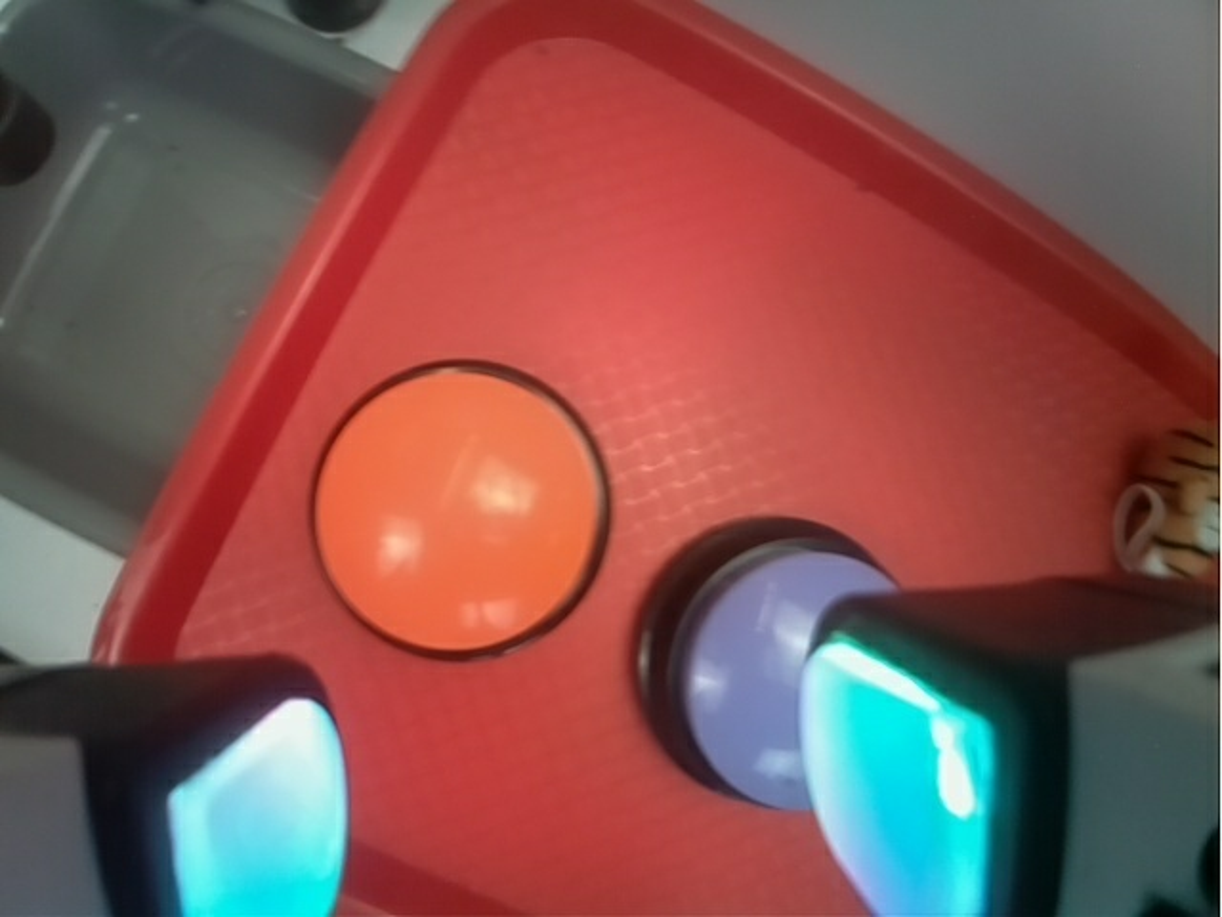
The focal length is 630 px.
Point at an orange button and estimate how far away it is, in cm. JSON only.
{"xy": [461, 509], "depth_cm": 15.6}
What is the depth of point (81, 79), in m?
0.221
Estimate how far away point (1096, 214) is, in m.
0.225
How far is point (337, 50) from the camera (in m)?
0.201
